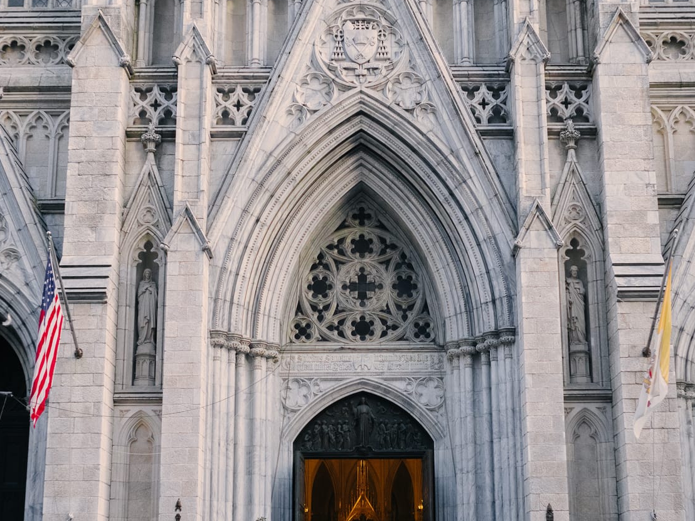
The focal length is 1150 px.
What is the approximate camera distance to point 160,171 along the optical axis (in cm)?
2623

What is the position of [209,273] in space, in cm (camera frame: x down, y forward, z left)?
(29, 2522, 304)

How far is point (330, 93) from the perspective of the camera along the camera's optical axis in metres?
26.3

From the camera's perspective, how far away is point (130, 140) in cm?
2633

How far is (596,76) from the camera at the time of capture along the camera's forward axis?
84.0 ft

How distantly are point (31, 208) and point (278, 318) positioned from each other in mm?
6045

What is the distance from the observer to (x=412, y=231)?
26.7 meters

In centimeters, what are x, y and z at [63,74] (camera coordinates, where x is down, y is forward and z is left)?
(-438, 2715, 670)

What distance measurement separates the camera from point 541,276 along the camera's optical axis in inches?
957

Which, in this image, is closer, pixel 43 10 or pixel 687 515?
pixel 687 515

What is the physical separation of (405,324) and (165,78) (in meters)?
8.02

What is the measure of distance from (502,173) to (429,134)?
1869 millimetres

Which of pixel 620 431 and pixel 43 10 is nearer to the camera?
pixel 620 431

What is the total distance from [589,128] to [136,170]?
33.9 feet

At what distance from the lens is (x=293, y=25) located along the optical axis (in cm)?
2650

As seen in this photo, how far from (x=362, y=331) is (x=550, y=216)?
5.32 m

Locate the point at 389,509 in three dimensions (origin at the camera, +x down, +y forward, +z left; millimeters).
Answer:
(8919, 40954, -1496)

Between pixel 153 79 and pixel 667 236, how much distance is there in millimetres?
12330

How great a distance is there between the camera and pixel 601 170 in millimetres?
25343

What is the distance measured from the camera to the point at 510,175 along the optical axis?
84.5ft
